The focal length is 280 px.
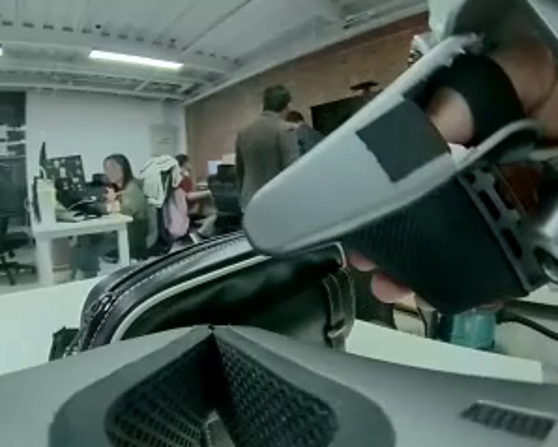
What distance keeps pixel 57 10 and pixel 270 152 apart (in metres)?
2.724

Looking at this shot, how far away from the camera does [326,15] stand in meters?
2.592

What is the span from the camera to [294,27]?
313.3cm

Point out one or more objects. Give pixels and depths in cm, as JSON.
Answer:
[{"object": "bag", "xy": [201, 296], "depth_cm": 15.9}]

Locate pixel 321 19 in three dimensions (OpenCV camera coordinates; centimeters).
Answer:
(61.1, -238.7, 293.9)

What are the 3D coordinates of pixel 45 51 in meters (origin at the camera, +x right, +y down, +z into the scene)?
(-2.954, -2.249, 2.470)

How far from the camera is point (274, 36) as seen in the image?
10.952 ft

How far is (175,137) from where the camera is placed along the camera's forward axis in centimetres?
456.3

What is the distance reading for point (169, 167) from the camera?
2.098m

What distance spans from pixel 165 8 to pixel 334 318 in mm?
3355

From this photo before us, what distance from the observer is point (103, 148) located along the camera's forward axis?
12.631 feet

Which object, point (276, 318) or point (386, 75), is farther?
point (386, 75)

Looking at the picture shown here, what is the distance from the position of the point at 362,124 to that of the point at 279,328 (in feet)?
0.512

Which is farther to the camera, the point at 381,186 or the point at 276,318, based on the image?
the point at 276,318

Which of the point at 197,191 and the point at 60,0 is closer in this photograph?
the point at 60,0

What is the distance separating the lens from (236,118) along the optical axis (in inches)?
166.54

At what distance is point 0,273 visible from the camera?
2159 mm

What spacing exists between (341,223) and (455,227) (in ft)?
0.169
